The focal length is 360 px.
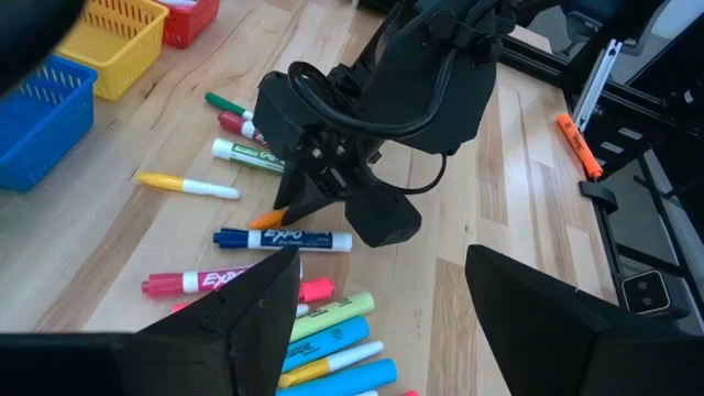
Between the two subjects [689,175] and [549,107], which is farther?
[689,175]

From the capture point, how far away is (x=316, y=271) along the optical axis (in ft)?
1.06

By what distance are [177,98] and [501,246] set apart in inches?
15.56

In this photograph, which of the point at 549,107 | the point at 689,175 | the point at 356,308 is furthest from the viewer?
the point at 689,175

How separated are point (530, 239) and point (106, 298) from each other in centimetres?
42.9

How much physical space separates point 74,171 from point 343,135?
0.25 meters

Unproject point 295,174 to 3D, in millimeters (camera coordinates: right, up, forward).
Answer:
(-50, 23, 306)

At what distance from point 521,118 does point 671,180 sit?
2.42 meters

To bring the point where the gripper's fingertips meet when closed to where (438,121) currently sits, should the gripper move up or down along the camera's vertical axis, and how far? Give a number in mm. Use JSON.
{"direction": "up", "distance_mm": 60}

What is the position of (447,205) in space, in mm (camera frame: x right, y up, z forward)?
(108, -4, 415)

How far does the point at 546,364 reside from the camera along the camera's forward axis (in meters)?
0.07

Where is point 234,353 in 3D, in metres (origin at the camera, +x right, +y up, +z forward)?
(-0.021, -0.026, 0.062)

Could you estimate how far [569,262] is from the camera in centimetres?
42.3

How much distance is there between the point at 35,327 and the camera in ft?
0.79

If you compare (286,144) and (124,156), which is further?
(124,156)

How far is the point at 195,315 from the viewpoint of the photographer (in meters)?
0.06

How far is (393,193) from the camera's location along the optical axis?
0.887 feet

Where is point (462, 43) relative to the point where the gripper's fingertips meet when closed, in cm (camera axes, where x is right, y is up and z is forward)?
(4.1, 9.4, 5.9)

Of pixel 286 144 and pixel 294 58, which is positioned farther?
pixel 294 58

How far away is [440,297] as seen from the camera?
1.134 feet

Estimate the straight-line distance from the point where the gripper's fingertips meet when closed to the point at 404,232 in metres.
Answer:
0.16

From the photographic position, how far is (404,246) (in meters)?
0.37

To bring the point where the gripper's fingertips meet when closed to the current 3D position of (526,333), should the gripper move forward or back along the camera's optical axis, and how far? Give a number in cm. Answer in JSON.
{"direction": "back", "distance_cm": 3.3}

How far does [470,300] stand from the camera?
0.35 metres

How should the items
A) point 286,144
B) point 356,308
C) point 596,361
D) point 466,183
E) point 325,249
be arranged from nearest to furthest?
point 596,361
point 286,144
point 356,308
point 325,249
point 466,183

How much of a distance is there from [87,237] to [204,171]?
10.9cm

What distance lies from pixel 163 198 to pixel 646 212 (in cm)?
260.7
